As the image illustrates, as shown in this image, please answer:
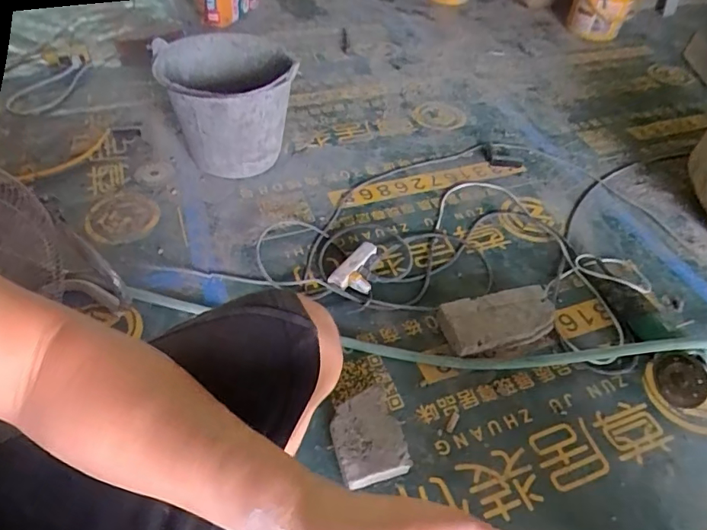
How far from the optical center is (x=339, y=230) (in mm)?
1085

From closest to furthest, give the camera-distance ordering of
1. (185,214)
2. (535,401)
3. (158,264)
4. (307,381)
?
1. (307,381)
2. (535,401)
3. (158,264)
4. (185,214)

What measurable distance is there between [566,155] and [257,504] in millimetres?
1349

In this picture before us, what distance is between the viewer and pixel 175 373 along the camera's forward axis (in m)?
0.333

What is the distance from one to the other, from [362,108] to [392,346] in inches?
28.90

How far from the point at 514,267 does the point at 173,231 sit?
2.476 ft

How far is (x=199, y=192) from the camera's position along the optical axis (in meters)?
1.151

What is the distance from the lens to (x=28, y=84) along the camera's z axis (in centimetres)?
132.2

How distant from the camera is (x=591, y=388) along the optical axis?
0.871 m

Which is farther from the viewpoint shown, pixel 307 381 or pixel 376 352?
pixel 376 352

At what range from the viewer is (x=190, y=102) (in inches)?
37.79

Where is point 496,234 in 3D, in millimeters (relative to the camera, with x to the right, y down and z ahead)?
(335, -71, 1135)

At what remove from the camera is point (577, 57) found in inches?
72.70

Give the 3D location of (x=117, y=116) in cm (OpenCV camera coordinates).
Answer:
(-62.0, -39.2, 127.2)

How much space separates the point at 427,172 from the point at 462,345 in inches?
20.95

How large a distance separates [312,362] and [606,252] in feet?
3.435

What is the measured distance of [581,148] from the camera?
1418 mm

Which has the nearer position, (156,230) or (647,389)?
(647,389)

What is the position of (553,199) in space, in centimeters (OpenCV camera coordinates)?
(54.0, -17.6, 130.7)

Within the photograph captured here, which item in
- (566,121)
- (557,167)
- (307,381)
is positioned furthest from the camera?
(566,121)

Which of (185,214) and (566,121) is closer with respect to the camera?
(185,214)

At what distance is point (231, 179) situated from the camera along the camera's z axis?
3.669 feet

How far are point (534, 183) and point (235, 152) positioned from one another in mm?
768
